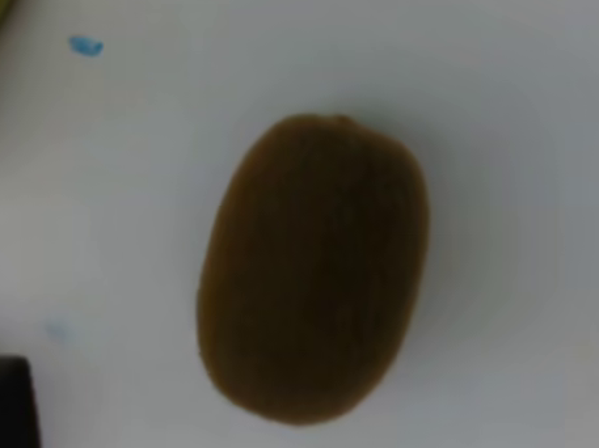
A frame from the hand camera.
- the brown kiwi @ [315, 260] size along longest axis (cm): 8
